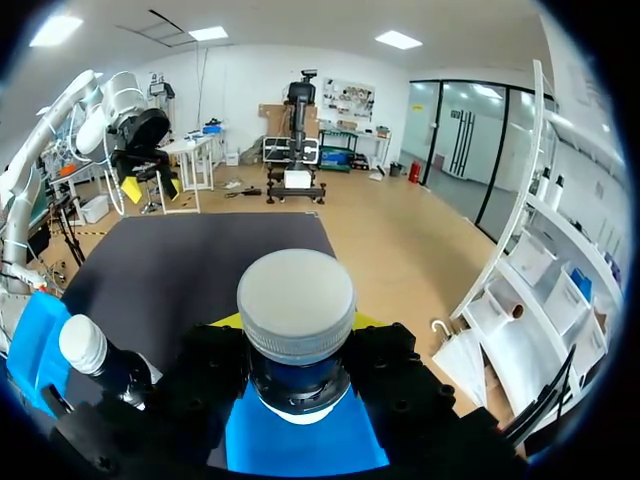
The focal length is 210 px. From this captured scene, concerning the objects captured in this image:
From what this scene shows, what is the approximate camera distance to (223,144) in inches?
140.34

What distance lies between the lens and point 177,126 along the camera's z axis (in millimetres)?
3232

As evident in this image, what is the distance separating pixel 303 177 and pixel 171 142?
2.845 meters

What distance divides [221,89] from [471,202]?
4775 mm

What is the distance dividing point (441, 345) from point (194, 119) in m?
4.809

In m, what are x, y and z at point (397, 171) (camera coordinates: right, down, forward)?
(1.760, -1.229, 3.775)

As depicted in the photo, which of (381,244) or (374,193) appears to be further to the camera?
(374,193)

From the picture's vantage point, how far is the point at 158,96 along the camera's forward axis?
96.08 inches

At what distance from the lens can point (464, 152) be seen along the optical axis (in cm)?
254.9

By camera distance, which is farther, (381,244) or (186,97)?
(186,97)

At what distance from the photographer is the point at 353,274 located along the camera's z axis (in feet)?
5.108

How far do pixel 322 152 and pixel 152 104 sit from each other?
336.9cm

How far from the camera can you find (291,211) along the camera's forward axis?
229.9 centimetres

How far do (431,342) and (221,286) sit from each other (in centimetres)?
129.1

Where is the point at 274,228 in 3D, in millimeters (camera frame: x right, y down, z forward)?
(-89, -14, 559)

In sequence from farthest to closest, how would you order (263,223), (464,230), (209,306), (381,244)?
1. (464,230)
2. (381,244)
3. (263,223)
4. (209,306)

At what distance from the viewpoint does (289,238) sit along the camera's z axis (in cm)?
52.4

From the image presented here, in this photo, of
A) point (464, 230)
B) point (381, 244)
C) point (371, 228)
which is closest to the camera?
point (381, 244)

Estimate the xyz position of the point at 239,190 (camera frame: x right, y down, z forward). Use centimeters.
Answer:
(-90.0, -57.2, 265.0)

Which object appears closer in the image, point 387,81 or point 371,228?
point 371,228

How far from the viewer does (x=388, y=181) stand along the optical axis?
352.7 cm

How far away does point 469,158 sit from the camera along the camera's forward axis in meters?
2.474

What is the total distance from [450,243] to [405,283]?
1048 mm
